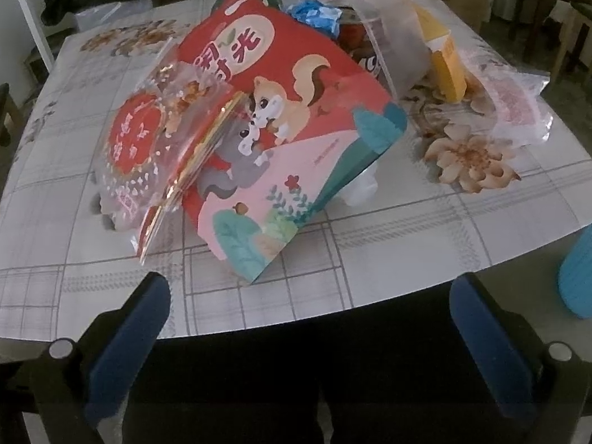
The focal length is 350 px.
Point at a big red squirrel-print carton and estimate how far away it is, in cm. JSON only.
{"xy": [320, 119], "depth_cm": 19.0}
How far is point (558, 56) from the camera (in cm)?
106.4
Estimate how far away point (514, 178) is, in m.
0.249
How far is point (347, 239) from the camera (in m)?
0.220
